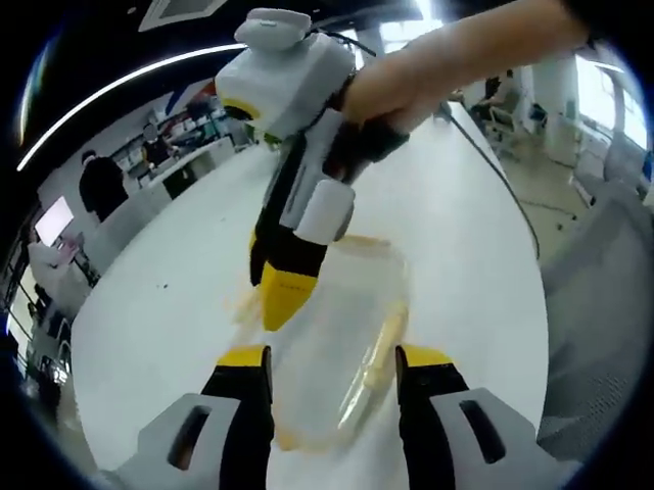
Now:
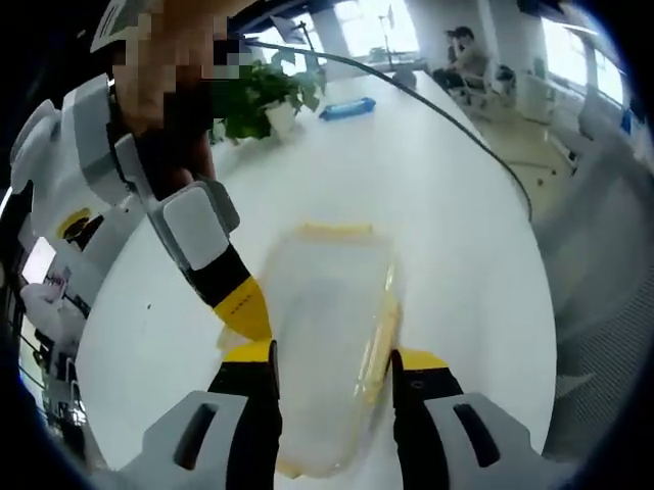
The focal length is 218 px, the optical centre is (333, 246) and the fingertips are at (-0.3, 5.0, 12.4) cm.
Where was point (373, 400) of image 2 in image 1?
[372, 384]
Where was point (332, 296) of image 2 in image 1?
[345, 298]
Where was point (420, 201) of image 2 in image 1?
[438, 227]
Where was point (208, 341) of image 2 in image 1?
[218, 325]
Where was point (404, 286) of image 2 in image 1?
[412, 298]
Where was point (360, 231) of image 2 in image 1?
[378, 245]
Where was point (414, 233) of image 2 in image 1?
[428, 254]
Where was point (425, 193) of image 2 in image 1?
[444, 221]
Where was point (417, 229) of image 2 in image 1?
[431, 251]
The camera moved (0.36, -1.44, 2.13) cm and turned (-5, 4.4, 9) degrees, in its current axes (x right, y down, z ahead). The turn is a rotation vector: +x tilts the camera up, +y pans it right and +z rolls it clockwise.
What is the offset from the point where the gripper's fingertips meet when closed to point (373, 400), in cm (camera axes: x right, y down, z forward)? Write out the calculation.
In image 1: (372, 384)
Lens distortion: too large to triangulate
Depth by eye ≈ 14.0 cm
Right of the camera ≈ 3.2 cm
Down from the camera ≈ 12.3 cm
Offset = (right, down, depth) - fingertips = (3.2, 12.3, 14.0) - (-0.3, 5.0, 12.4) = (3.5, 7.3, 1.6) cm
Would closing now pinch that exact spot? no
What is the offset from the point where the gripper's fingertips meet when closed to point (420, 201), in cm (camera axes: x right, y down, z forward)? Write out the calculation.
In image 1: (438, 227)
Lens distortion: small
Corrected for the turn = (438, 227) rotated by (5, -4.4, -9) degrees = (414, 194)
Parallax in y = 194 - 201 = -7 px, too small to triangulate
Depth by eye ≈ 26.6 cm
Right of the camera ≈ 11.5 cm
Down from the camera ≈ -5.9 cm
Offset = (right, down, depth) - fingertips = (11.5, -5.9, 26.6) - (-0.3, 5.0, 12.4) = (11.8, -10.9, 14.2) cm
Would closing now pinch that exact spot? no
